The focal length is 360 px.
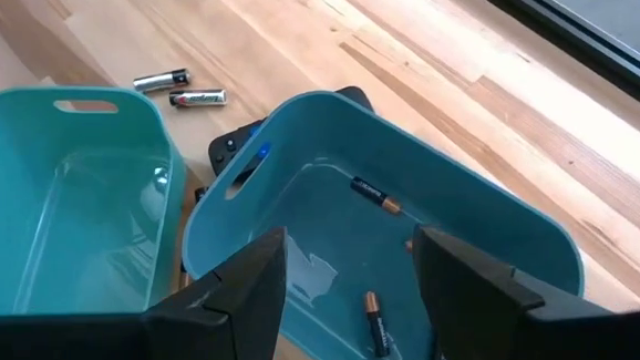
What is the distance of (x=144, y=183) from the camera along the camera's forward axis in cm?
30.4

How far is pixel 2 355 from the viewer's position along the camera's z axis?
0.112 ft

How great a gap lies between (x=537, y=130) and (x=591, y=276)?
12.3cm

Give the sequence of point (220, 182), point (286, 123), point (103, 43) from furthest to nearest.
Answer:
1. point (103, 43)
2. point (286, 123)
3. point (220, 182)

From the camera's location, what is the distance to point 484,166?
29.7 cm

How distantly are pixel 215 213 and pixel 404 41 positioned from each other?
0.24 m

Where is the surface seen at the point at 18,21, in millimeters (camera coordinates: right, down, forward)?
(-318, -166, 375)

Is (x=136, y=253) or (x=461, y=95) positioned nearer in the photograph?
(x=136, y=253)

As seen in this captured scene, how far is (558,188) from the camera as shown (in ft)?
0.95

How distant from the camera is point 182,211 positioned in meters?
0.29

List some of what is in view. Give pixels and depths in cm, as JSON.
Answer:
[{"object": "darker teal bin", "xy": [293, 144], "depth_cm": 26.8}]

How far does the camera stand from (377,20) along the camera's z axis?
35.1cm

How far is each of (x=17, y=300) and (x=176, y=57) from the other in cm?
24.3

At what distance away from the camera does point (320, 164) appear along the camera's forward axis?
0.30 m

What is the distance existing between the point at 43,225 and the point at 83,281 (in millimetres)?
61

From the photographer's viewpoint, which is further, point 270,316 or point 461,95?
point 461,95

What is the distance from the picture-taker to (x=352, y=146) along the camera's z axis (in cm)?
26.9

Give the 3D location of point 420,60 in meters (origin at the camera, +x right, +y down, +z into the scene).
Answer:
(0.093, -0.111, 0.333)
